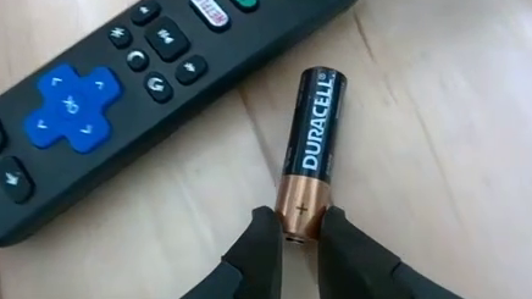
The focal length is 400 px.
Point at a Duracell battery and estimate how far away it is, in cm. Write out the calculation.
Position in the image: (303, 201)
Endpoints: (296, 242), (327, 69)
Apparent size = sqrt((327 - 296)^2 + (242 - 69)^2) = 176 px
Real size: about 4.7 cm
Distance = focal length * real size / apparent size = 400 * 4.7 / 176 = 10.7 cm
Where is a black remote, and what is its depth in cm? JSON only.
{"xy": [25, 158], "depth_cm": 10.1}
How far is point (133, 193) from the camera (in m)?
0.112
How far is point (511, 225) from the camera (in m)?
0.103
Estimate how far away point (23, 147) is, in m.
0.101
